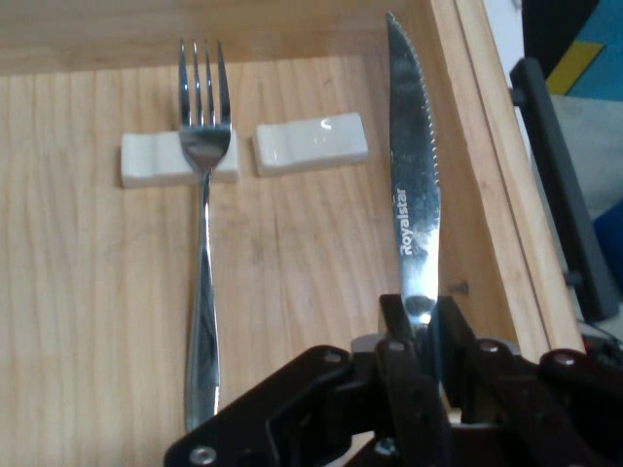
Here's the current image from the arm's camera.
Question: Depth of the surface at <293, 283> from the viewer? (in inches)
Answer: The depth is 14.7 in.

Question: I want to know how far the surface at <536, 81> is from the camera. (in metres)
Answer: Around 0.394 m.

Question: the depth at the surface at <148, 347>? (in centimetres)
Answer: Approximately 35.0 cm.

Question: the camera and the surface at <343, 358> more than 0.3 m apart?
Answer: No.

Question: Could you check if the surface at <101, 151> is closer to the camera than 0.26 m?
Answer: No.

